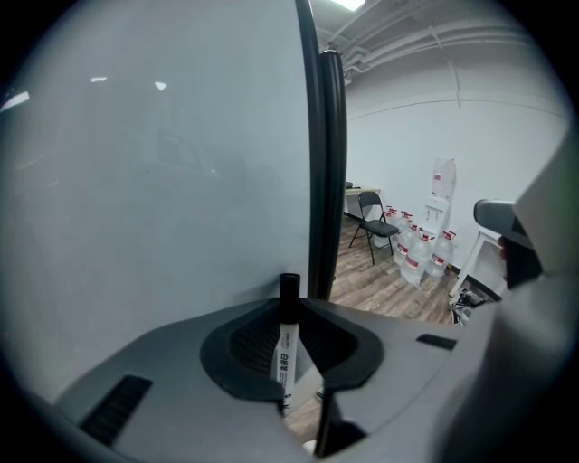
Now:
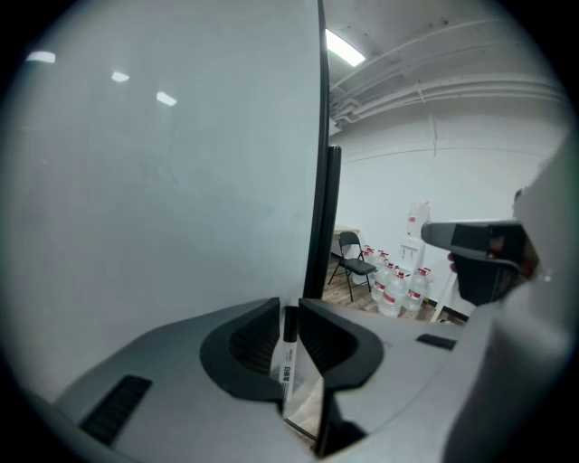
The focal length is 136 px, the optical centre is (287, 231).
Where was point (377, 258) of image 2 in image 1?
[400, 219]
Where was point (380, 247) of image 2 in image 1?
[403, 207]
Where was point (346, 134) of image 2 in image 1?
[356, 85]
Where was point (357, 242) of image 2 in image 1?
[379, 203]
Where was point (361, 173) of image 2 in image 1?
[379, 126]
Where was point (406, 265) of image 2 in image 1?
[431, 227]
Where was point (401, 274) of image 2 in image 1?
[425, 237]
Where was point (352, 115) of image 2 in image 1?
[361, 64]
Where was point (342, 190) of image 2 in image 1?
[359, 147]
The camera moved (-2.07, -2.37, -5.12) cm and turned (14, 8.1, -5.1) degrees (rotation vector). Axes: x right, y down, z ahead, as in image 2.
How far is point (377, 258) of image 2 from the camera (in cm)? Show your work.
Match in image 1: (400, 219)
Lens distortion: too large to triangulate
Estimated depth ≈ 189.8 cm
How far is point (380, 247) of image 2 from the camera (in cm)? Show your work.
Match in image 1: (403, 207)
Lens distortion: too large to triangulate
Estimated depth ≈ 212.3 cm
